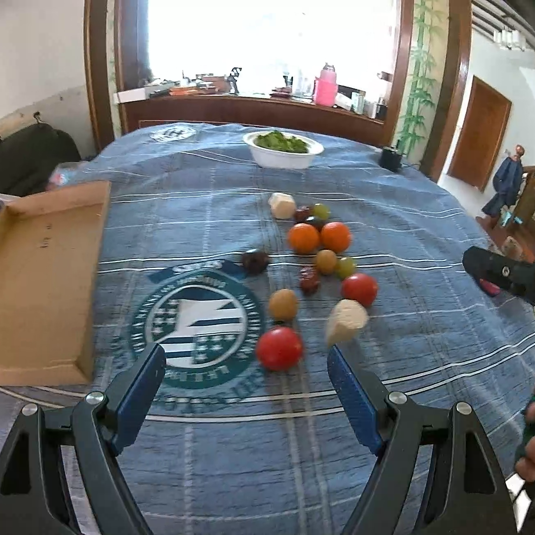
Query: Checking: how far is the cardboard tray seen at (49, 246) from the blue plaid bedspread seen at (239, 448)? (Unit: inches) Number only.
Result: 12.5
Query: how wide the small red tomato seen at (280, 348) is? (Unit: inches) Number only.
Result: 1.3
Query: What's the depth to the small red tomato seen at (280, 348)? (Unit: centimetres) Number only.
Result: 17.2
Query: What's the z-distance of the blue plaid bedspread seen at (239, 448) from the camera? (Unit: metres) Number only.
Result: 0.137
